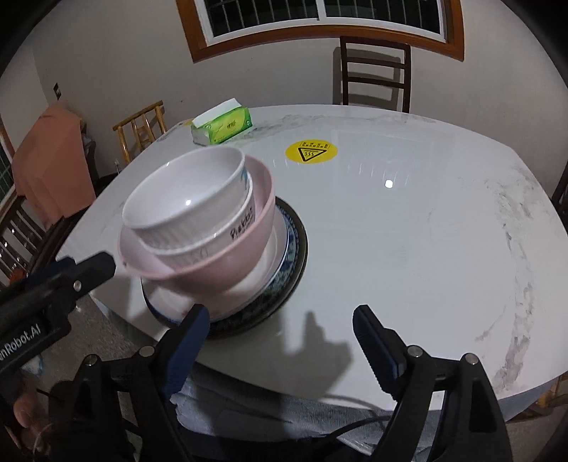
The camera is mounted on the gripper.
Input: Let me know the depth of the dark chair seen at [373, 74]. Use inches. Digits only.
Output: 31.3
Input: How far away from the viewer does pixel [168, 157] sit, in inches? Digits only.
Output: 19.6
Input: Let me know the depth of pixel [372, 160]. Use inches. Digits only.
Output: 13.4
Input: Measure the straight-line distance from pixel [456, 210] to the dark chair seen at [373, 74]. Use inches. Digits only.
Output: 40.3
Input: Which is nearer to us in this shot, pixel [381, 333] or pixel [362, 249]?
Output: pixel [381, 333]
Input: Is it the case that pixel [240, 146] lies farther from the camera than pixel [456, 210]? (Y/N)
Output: Y
